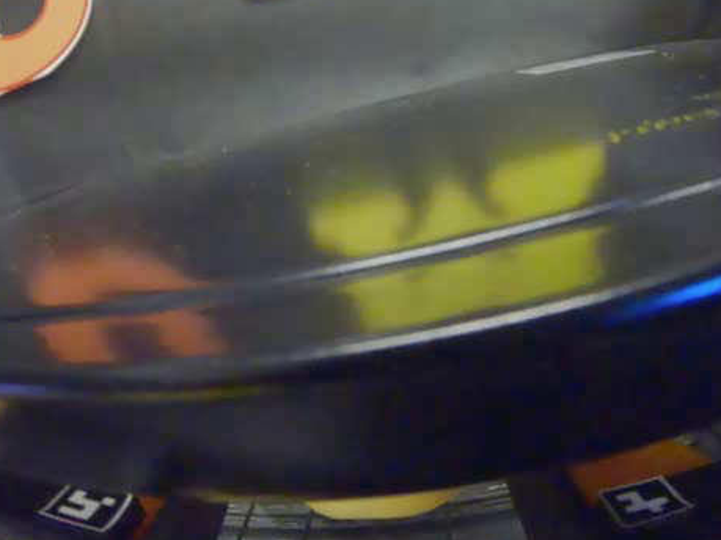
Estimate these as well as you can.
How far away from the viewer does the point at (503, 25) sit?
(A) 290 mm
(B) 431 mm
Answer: B
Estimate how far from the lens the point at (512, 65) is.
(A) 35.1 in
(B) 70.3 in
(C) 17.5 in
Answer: C
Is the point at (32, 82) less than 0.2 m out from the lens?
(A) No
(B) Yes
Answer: A
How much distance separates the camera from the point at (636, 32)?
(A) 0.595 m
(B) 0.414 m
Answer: B
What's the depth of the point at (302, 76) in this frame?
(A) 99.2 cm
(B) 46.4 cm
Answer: B
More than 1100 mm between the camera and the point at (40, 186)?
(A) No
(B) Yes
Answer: A
